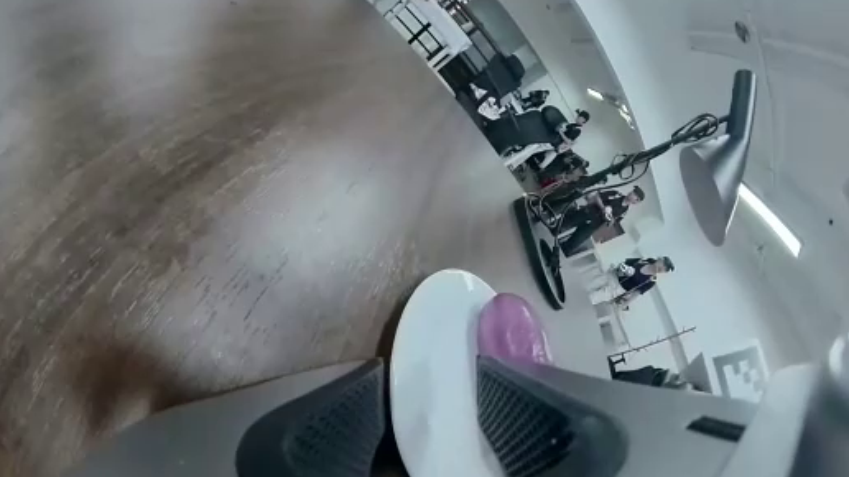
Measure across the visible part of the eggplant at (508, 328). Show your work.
Real span ≈ 3.8 cm
Edges: (477, 328), (542, 328)
Span in pixels = 542 - 477 = 65 px
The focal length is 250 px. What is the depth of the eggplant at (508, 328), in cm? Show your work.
Depth = focal length × real span / span in pixels = 250 × 3.8 / 65 = 14.6 cm
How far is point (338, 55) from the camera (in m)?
0.199
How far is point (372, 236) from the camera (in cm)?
14.3
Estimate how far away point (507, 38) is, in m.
3.315
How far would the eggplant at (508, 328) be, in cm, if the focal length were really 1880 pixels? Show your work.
Depth = focal length × real span / span in pixels = 1880 × 3.8 / 65 = 109.9 cm
